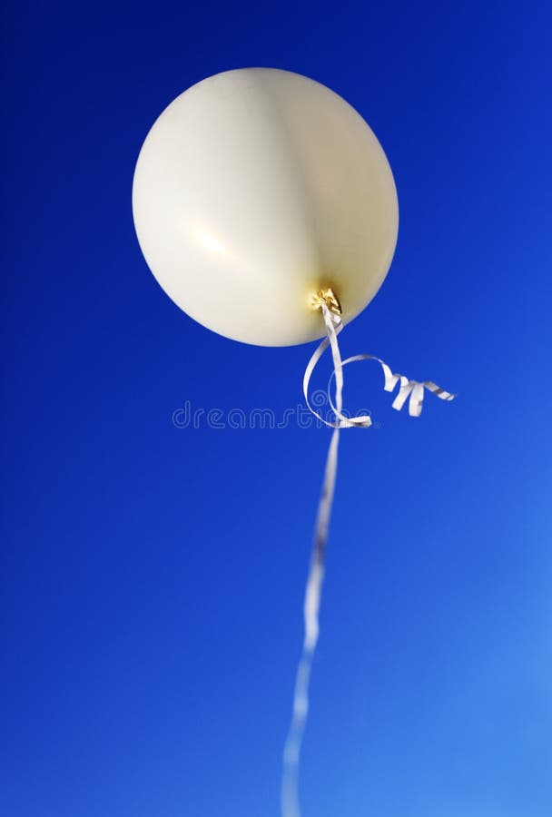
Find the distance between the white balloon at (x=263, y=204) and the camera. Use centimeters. roughly 125.0 cm
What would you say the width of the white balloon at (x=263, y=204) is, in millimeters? roughly 275 mm
